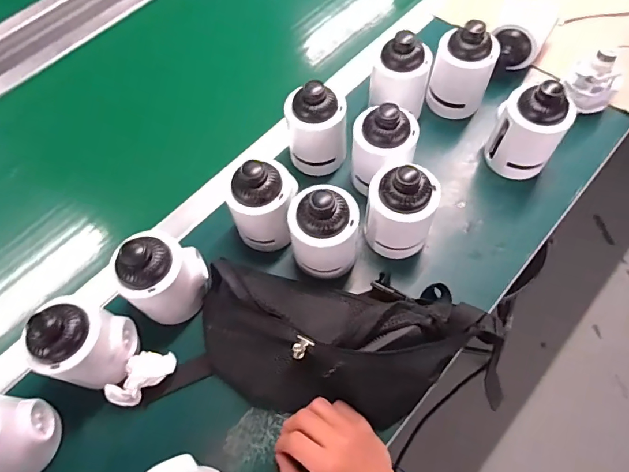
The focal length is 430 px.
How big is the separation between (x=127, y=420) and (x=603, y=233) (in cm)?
148.6

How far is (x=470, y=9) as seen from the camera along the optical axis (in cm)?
72.7

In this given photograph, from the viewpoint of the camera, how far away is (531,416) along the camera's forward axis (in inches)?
47.73

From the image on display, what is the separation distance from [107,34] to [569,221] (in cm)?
140.8

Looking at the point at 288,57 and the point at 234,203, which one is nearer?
the point at 234,203

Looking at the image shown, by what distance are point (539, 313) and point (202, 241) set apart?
1093 millimetres

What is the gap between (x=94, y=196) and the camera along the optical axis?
35.28 inches

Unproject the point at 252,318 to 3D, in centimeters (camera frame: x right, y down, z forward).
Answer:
(-6.5, 8.7, 44.6)

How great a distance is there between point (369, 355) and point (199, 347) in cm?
19.5

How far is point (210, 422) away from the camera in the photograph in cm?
44.9

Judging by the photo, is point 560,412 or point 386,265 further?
point 560,412

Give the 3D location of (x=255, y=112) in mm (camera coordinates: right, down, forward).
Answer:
(-155, -324, 1112)

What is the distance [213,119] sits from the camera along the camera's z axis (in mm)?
1069

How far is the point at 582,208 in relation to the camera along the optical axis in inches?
56.27

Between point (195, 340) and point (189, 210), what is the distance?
0.187m

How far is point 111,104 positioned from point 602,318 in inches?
56.36

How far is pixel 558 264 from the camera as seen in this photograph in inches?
52.32

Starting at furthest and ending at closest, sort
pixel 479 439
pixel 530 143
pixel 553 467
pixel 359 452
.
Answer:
pixel 553 467, pixel 479 439, pixel 530 143, pixel 359 452

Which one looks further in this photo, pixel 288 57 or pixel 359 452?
pixel 288 57

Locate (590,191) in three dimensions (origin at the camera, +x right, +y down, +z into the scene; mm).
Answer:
(928, -149, 1431)

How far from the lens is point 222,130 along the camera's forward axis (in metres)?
1.090

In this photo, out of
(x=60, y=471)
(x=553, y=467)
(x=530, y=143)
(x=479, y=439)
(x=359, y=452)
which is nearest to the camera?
(x=359, y=452)

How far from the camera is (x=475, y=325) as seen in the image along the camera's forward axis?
0.454 metres
